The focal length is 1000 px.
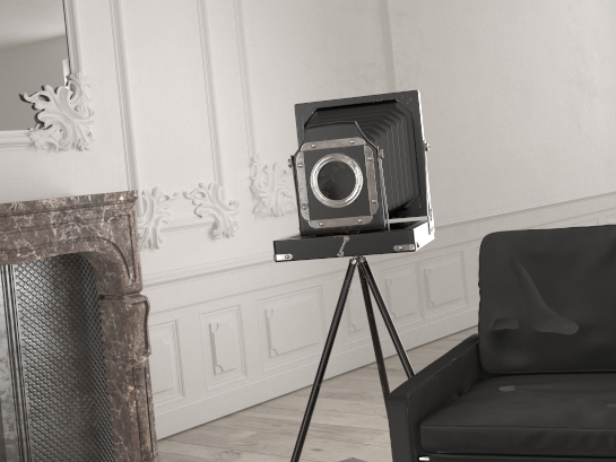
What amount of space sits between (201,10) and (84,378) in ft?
6.75

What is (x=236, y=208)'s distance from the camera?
5426mm

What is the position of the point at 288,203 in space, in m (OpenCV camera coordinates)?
(-0.11, -0.16, 5.78)

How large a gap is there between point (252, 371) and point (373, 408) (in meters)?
0.74

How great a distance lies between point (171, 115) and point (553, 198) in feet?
14.1

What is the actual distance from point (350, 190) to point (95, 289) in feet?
4.78

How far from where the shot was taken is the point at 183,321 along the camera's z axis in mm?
5164

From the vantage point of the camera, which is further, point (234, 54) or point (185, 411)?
point (234, 54)

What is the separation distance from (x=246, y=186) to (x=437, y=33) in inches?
92.4

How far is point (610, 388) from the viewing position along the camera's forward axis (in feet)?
9.79

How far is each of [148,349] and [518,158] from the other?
4438mm

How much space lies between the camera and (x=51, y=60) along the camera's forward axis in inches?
181

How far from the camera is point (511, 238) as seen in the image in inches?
140

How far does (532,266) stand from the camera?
348 cm

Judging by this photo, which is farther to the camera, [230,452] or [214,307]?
[214,307]

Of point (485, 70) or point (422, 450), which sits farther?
point (485, 70)

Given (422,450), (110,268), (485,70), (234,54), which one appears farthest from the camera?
(485,70)

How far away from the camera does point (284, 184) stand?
579 centimetres

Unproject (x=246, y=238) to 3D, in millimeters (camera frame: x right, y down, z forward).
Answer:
(-337, 41, 5552)

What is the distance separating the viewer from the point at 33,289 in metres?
4.49

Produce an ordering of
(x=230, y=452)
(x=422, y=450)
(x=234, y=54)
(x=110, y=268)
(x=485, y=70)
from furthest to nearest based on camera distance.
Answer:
(x=485, y=70), (x=234, y=54), (x=230, y=452), (x=110, y=268), (x=422, y=450)

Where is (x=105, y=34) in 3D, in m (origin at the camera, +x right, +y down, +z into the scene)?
(-0.99, -0.96, 4.85)

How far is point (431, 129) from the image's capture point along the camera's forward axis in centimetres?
701
